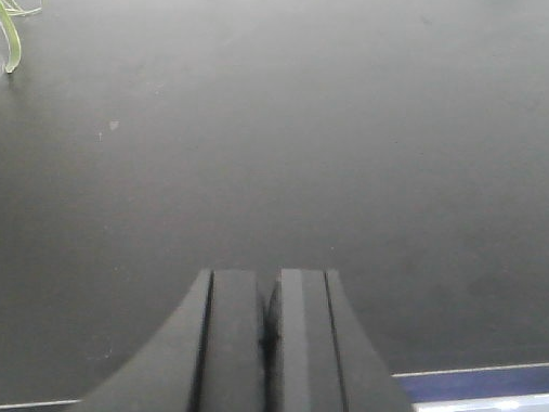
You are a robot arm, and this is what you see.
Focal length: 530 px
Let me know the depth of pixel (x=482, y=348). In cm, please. 25.5 centimetres.
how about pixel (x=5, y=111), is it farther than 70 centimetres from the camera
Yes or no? No.
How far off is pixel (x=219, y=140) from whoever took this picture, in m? 0.418 metres.
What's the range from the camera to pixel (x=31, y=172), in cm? 39.8 centimetres.
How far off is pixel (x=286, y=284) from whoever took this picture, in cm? 10.8 centimetres.
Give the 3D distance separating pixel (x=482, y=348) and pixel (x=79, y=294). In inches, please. 8.2 inches.
